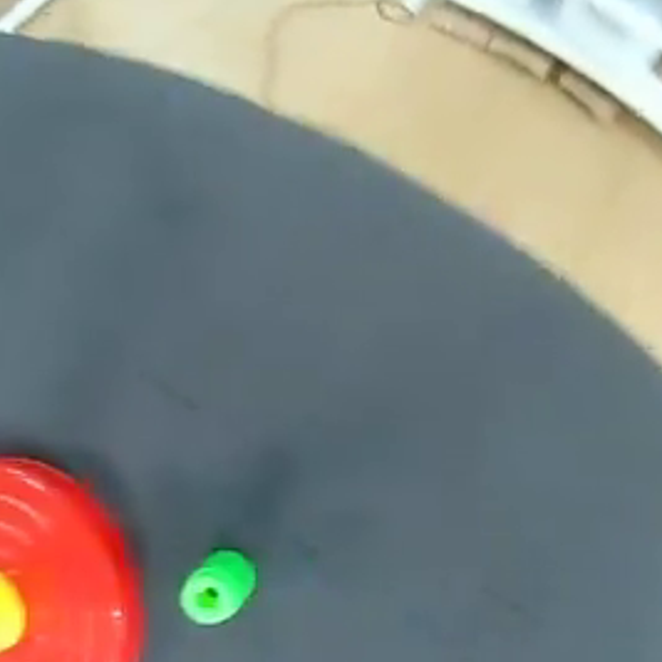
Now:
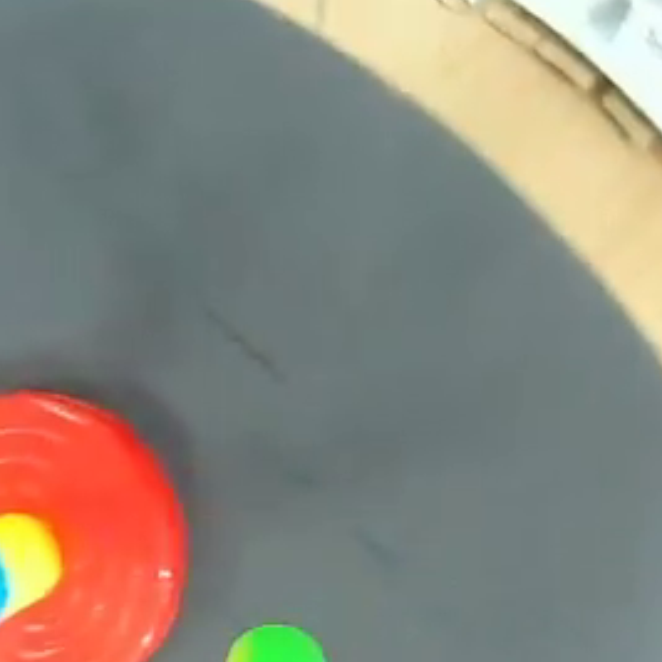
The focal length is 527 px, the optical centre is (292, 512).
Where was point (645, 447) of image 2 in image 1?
[611, 415]
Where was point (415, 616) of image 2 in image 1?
[380, 629]
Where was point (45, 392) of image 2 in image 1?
[7, 459]
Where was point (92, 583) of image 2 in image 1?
[56, 627]
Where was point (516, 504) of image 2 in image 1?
[471, 499]
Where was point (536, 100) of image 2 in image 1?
[492, 97]
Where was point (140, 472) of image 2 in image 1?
[87, 519]
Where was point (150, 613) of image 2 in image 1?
[113, 651]
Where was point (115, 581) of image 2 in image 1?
[78, 624]
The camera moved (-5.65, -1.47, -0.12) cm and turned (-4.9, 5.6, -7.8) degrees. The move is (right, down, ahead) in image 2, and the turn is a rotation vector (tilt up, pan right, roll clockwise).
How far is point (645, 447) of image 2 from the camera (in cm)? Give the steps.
In image 1: (611, 415)
Lens distortion: too large to triangulate
Depth by eye ~ 27.7 cm
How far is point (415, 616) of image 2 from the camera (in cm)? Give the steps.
In image 1: (380, 629)
Lens distortion: small
With the camera's turn undone = (380, 629) rotated by (4.9, -5.6, 7.8) degrees = (314, 589)
Shift in x = 314 - 415 = -101 px
Pixels from centre = 314 - 292 = 22 px
Depth = (focal length * move right - pixels from centre * move ahead) / shift = (527 * (-5.65) - 22 * (-0.12)) / (-101) = (-2977.55 - (-2.64)) / (-101) = -2974.91 / (-101) = 29.5 cm
